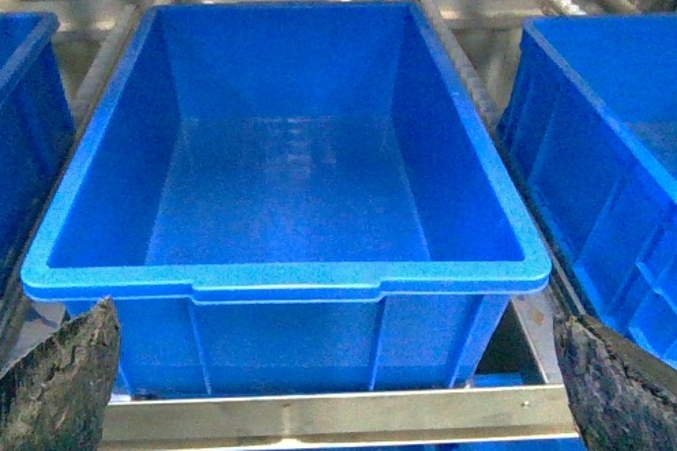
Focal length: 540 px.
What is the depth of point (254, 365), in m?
0.422
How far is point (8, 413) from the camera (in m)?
0.073
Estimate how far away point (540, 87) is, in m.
0.633
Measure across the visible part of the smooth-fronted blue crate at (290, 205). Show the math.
Real size ≈ 34.8 cm
Opposite edges: (52, 203), (515, 193)
Size in the image = √((515 - 52)² + (203 - 193)²) = 463 px
